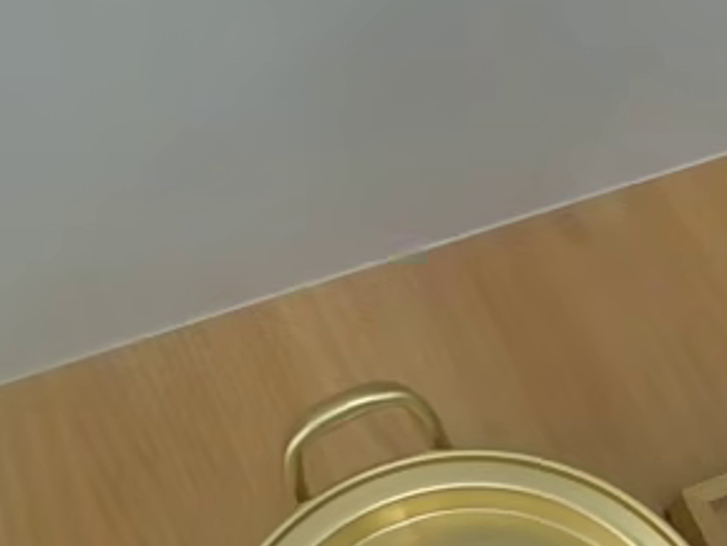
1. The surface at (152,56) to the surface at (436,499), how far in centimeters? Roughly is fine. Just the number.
16
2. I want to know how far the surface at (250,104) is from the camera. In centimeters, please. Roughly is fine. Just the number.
33
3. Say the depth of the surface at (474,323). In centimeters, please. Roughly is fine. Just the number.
43
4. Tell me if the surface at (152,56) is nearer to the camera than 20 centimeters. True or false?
false
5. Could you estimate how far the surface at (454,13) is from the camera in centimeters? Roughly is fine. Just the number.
32
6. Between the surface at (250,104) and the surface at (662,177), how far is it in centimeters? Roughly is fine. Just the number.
22
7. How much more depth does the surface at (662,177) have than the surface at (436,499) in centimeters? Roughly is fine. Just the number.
15
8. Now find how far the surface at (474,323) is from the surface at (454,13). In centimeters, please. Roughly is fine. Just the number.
15
